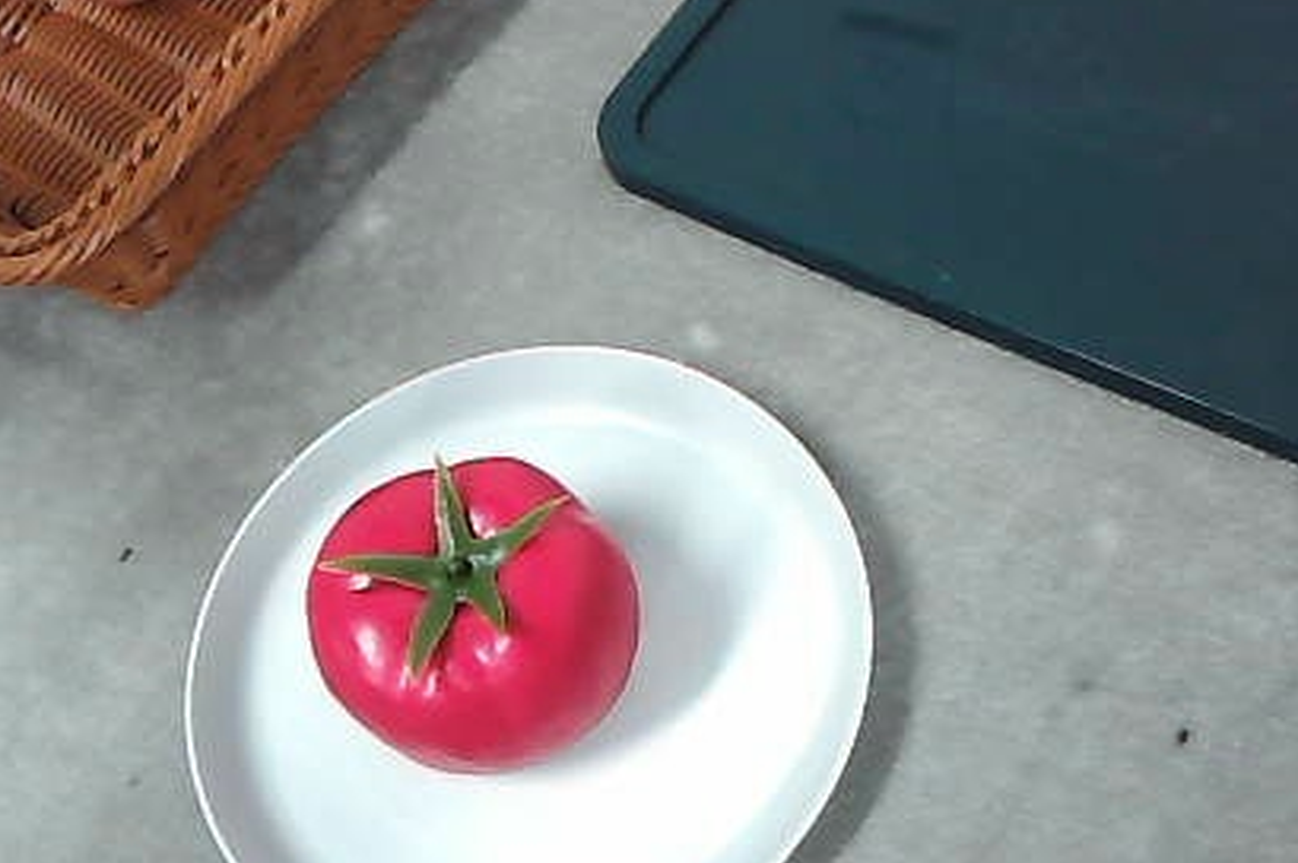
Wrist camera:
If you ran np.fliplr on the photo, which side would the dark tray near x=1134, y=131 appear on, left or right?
left
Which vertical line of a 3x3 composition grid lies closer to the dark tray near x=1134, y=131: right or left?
right
